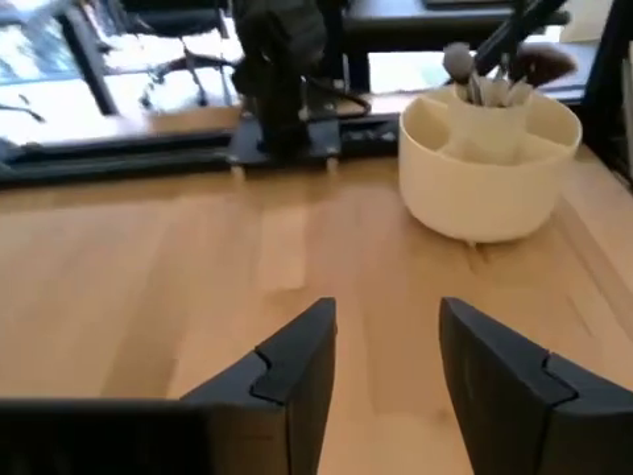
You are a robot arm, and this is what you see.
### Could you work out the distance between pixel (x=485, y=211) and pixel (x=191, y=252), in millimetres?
263 mm.

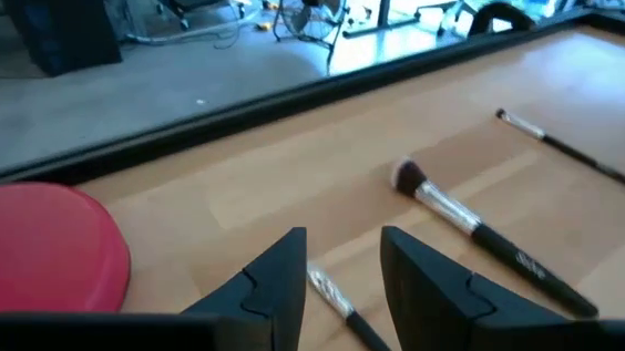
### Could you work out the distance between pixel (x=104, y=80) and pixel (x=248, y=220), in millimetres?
2397 mm.

